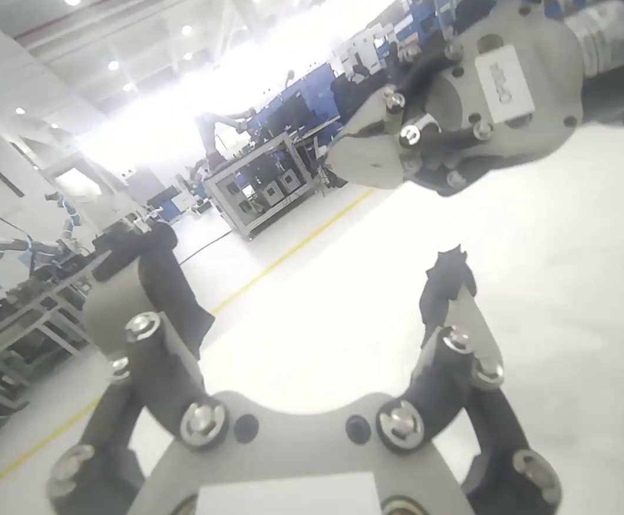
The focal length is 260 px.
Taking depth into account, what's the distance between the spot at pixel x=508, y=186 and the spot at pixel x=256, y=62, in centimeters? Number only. 727
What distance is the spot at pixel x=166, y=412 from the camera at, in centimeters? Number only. 7
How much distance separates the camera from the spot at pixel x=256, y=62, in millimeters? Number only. 5929
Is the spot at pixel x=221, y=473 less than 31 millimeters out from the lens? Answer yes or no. No
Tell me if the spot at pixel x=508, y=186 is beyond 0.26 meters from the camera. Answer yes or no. Yes
